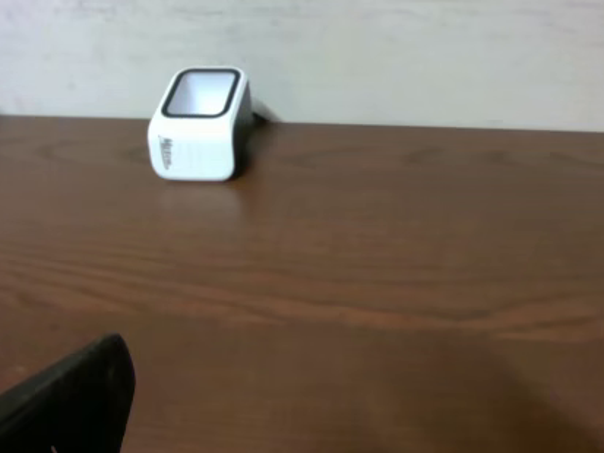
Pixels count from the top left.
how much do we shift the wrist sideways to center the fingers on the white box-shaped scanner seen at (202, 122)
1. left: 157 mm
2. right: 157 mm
1.
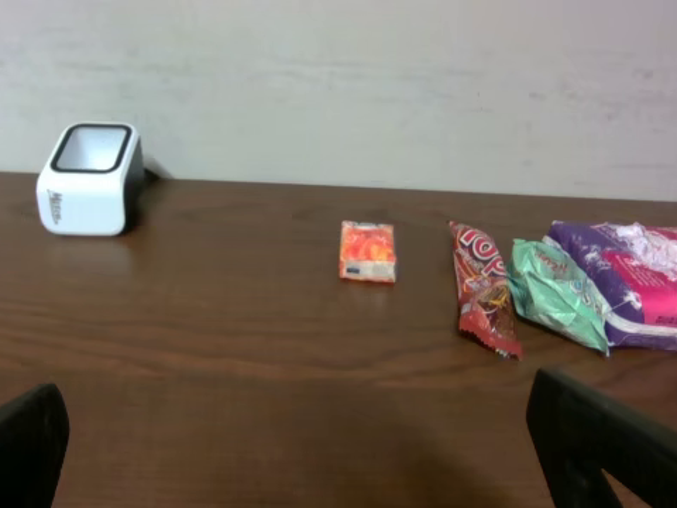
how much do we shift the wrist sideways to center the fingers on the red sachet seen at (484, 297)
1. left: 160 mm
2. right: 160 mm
2.
